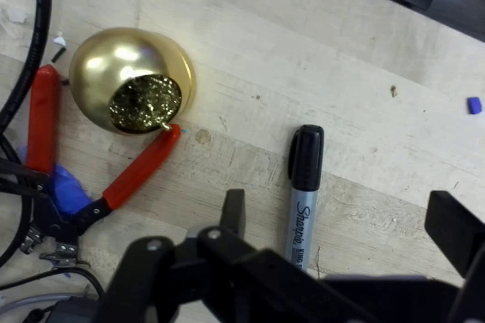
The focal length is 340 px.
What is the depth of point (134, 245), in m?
0.108
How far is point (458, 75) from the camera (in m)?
0.259
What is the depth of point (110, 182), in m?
0.280
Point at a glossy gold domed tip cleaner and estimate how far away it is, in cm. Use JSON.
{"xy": [130, 73], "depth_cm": 18.6}
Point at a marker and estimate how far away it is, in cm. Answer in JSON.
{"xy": [305, 159], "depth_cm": 25.7}
